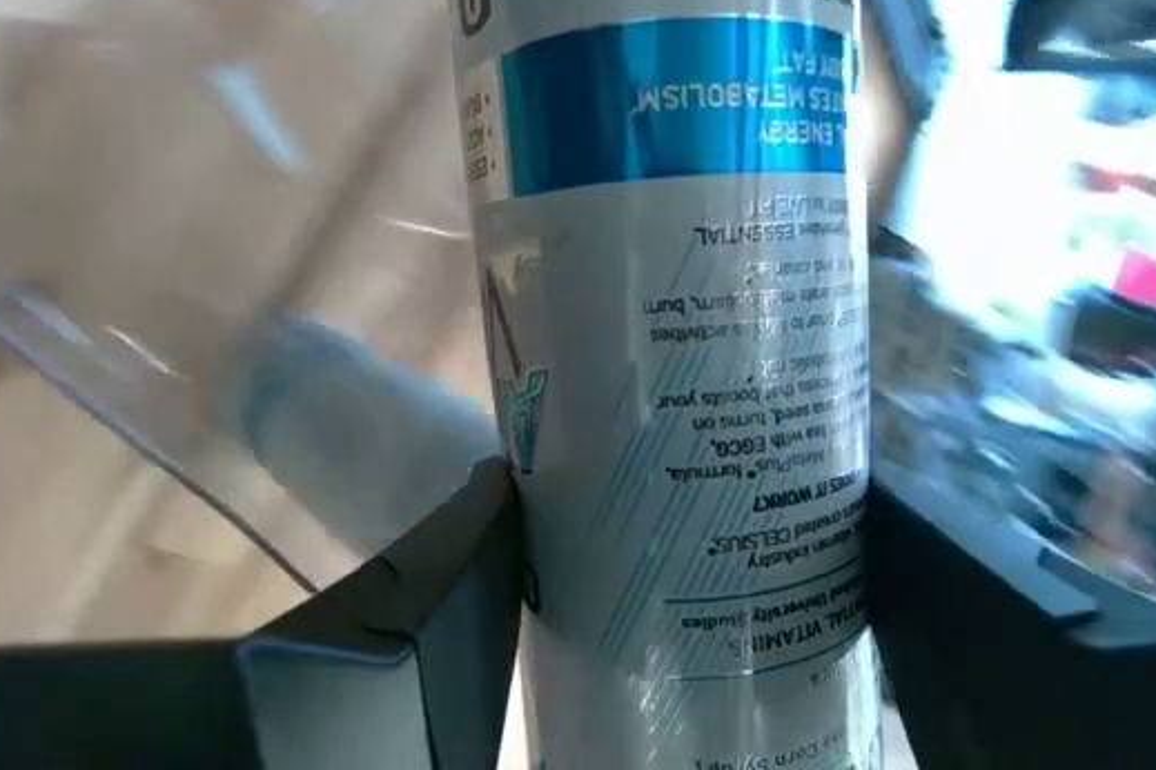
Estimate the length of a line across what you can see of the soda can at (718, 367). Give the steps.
Actual size ≈ 5.0 cm
Opposite edges: (491, 375), (867, 362)
Apparent size = sqrt((867 - 491)^2 + (375 - 362)^2) = 376 px
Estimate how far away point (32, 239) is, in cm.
22.0
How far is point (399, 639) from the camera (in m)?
0.059
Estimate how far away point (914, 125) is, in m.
0.639
